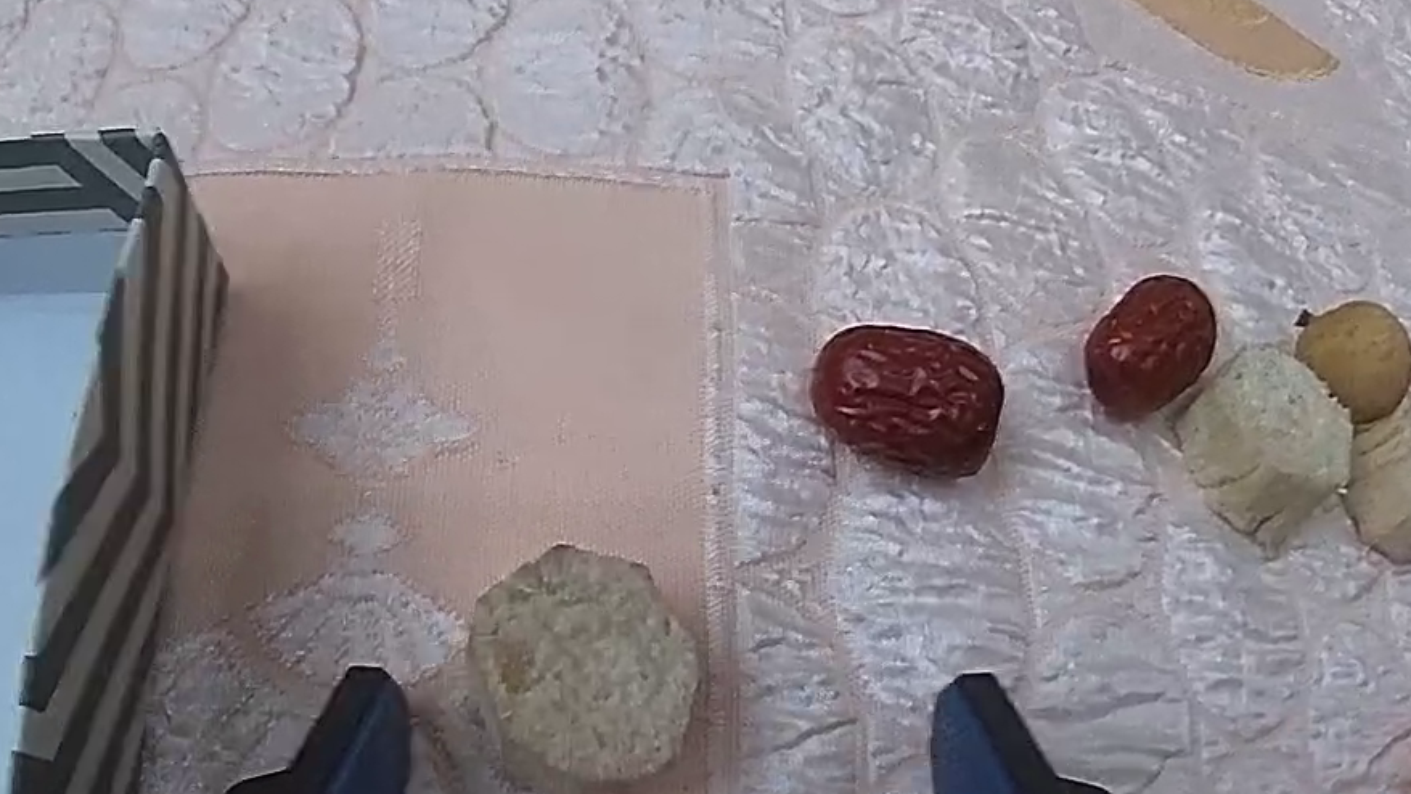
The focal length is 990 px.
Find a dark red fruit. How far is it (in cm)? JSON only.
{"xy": [899, 394], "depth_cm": 13.5}
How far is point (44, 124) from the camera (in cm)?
16.0
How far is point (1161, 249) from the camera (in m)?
0.174
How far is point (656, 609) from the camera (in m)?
0.117
